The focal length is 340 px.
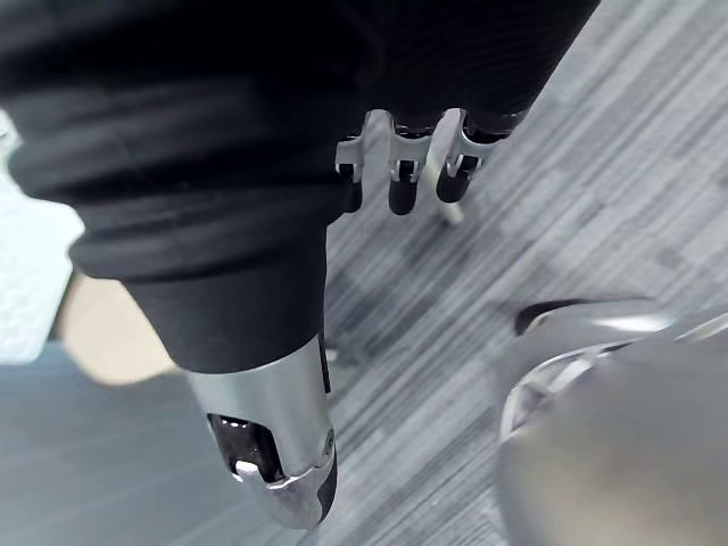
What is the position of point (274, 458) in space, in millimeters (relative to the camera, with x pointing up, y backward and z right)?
(-38, -75, -18)

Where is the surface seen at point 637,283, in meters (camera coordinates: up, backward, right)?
(0.001, -0.518, 0.425)

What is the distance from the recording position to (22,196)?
23.3cm

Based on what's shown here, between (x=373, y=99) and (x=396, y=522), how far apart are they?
0.756m

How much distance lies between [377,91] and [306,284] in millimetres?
43

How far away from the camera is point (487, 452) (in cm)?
59.3

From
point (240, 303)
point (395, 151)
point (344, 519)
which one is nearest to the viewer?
point (240, 303)

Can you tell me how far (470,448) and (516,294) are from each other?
0.283m

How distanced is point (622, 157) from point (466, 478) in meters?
0.591

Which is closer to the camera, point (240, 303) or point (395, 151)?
point (240, 303)

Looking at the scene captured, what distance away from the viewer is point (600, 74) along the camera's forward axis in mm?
569

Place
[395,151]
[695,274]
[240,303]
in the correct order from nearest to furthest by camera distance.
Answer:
[240,303] < [395,151] < [695,274]

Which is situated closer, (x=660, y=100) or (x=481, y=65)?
(x=481, y=65)

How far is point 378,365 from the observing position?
671 mm

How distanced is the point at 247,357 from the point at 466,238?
0.610m

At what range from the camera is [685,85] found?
524 millimetres

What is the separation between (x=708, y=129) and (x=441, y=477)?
0.702m

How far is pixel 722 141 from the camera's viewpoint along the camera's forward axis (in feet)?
1.638

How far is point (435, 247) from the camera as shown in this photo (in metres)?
0.643

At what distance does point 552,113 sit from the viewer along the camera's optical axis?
58.9cm

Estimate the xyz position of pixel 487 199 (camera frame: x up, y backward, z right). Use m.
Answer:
(0.152, -0.616, 0.236)

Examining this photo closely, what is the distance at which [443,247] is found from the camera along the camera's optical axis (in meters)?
0.638
